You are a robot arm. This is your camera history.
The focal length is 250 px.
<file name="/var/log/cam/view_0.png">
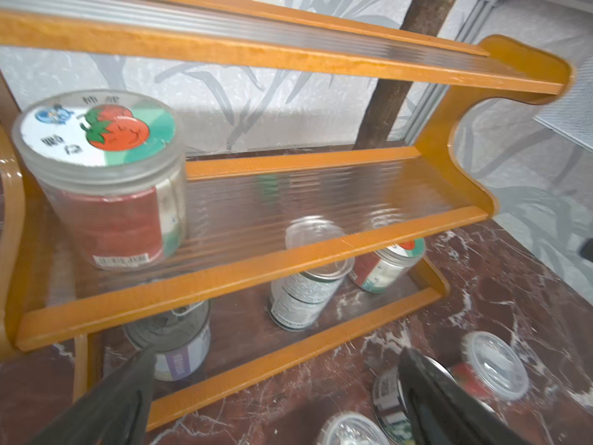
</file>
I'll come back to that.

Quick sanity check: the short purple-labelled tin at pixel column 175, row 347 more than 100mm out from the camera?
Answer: yep
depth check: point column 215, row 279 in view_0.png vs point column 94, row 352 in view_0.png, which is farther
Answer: That would be point column 94, row 352 in view_0.png.
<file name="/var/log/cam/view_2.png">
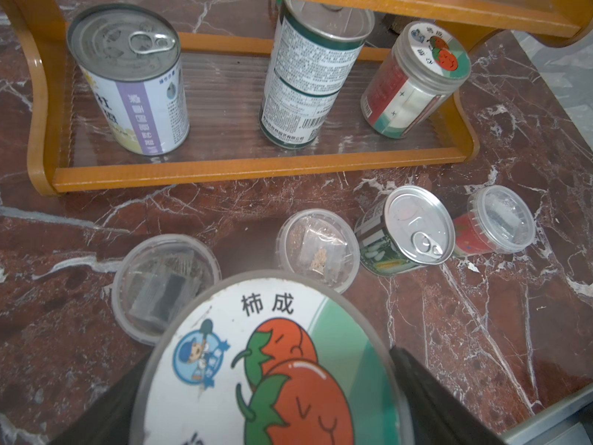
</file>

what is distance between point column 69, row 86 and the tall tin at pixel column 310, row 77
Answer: Roughly 254mm.
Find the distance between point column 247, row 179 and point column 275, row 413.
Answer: My estimate is 230mm.
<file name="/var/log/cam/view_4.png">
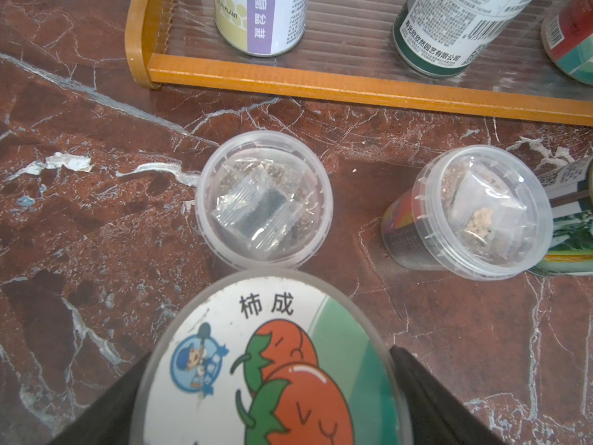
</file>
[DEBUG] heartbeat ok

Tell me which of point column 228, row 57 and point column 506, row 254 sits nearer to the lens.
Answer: Point column 506, row 254, I think.
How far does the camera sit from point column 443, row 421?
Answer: The camera is 67mm from point column 443, row 421.
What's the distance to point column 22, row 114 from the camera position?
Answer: I'd estimate 168mm.
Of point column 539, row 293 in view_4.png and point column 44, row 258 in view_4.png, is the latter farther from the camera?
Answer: nope
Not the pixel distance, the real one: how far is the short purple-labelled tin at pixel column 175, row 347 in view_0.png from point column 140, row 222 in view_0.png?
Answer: The distance is about 111mm.
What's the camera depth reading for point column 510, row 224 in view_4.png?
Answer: It's about 146mm away.
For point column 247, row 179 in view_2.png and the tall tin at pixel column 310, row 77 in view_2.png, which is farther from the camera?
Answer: Probably point column 247, row 179 in view_2.png.
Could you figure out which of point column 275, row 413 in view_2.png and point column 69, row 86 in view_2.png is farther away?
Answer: Point column 69, row 86 in view_2.png is deeper.
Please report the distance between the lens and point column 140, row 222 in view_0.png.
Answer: 147mm.
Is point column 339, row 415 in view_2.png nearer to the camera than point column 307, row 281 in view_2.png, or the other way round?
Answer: Point column 339, row 415 in view_2.png sits closer.
